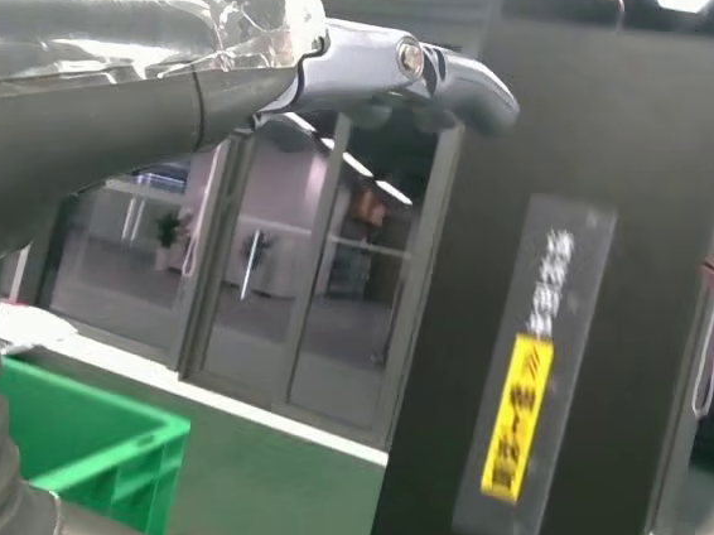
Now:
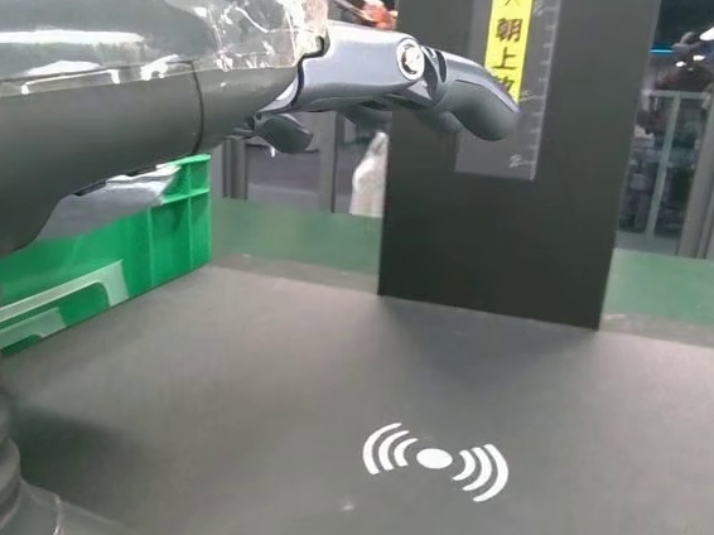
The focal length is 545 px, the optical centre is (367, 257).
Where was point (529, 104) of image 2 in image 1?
[533, 461]
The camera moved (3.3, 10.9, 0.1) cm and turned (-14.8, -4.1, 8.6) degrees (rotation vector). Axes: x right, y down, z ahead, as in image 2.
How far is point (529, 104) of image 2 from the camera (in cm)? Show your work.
In image 1: (533, 461)
Lens distortion: small
With the camera's turn undone = (533, 461) rotated by (14.8, 4.1, -8.6) degrees = (584, 287)
Parallax in y = 287 - 104 = 183 px
Pixels from centre = 287 - 257 = 30 px
Depth = (focal length * move down - pixels from centre * move ahead) / parallax = (545 * 10.9 - 30 * 0.1) / 183 = (5940.5 - 3) / 183 = 5937.5 / 183 = 32.4 cm
